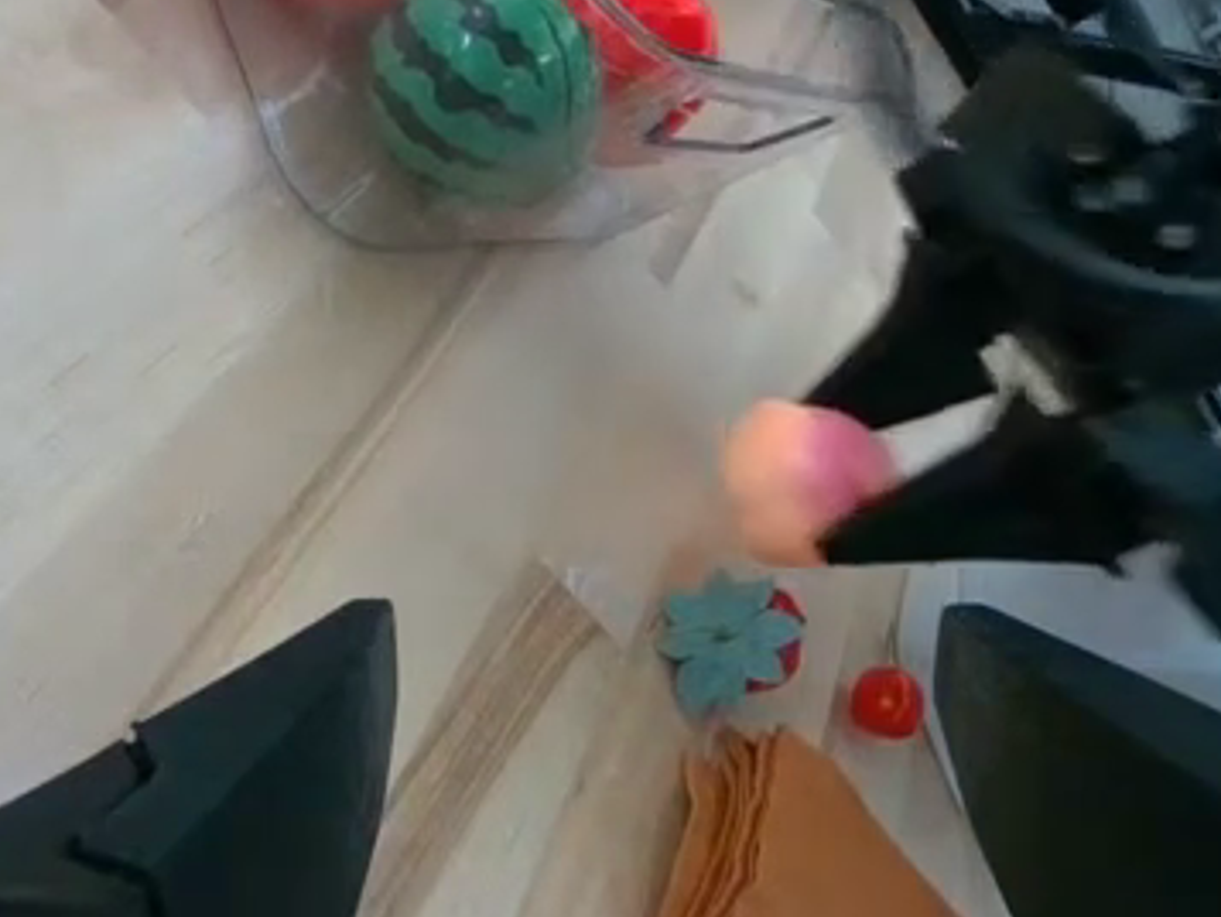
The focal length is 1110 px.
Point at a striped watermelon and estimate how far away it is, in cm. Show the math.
Position in the image: (487, 63)
Edges: (374, 80), (600, 80)
Size in the image = 600 - 374 = 226 px
Actual size: about 5.4 cm
Distance = focal length * actual size / size in the image = 1110 * 5.4 / 226 = 26.5 cm
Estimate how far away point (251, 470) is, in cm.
22.0
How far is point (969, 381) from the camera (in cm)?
33.2
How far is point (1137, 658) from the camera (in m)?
0.368
